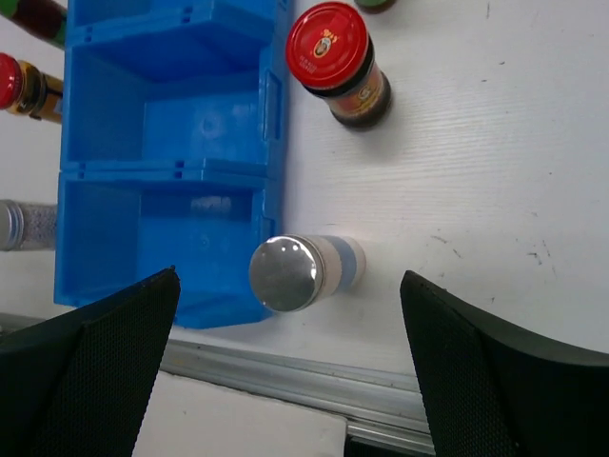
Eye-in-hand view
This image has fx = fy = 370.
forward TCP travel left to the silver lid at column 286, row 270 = 70 mm.
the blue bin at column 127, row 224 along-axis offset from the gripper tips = 243 mm.
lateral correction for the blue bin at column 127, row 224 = Left.
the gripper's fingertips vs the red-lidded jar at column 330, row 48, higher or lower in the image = Lower.
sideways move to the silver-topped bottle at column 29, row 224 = 305 mm left.
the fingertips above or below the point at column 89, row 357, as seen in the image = Above.
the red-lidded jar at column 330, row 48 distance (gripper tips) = 207 mm.
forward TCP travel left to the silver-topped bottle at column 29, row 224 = 187 mm.
